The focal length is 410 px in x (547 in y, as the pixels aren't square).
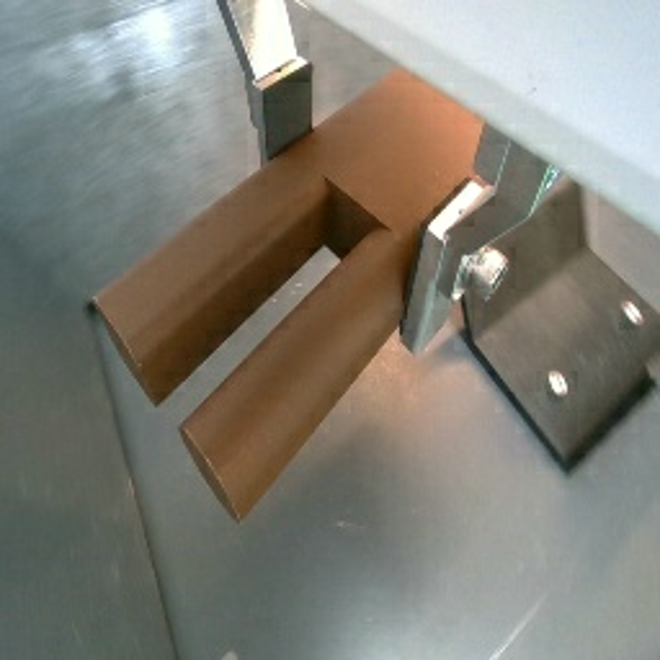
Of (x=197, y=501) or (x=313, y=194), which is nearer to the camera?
(x=313, y=194)

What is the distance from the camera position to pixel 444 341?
263 millimetres

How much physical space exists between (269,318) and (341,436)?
0.079m

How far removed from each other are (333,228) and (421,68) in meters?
0.085

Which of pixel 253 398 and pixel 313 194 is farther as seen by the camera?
pixel 313 194

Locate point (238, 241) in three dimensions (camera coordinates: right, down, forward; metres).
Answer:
(-0.029, -0.023, 0.138)

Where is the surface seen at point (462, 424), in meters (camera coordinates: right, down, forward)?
(0.082, 0.040, 0.237)

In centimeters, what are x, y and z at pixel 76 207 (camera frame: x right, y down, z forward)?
(-15.7, -6.0, 25.6)

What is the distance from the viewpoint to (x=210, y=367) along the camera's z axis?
25.2 cm

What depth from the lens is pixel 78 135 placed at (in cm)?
25.4

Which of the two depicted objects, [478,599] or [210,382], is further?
[210,382]

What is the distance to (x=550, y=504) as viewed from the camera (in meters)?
0.216

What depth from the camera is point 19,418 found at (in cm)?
18.6

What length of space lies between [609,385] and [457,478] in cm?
10.7

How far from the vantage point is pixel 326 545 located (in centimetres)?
20.5

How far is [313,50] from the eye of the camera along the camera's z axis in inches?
12.23

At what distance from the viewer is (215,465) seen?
3.99 inches

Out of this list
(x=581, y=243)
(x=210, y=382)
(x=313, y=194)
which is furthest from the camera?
(x=581, y=243)

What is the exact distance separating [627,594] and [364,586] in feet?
0.424

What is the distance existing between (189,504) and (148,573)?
0.106ft

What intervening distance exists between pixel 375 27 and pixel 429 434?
18.8cm

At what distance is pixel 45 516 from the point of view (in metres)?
0.169

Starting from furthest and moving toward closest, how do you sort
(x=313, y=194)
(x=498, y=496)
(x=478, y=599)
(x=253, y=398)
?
1. (x=498, y=496)
2. (x=478, y=599)
3. (x=313, y=194)
4. (x=253, y=398)
